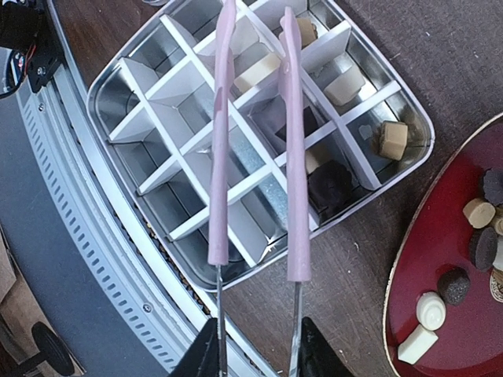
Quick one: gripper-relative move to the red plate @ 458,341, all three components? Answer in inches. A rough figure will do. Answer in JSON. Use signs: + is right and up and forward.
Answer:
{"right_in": 8, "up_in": -5, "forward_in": 2}
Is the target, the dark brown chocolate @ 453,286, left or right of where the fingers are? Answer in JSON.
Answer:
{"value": "right"}
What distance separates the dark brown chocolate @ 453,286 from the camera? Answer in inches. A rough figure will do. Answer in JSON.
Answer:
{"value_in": 6}
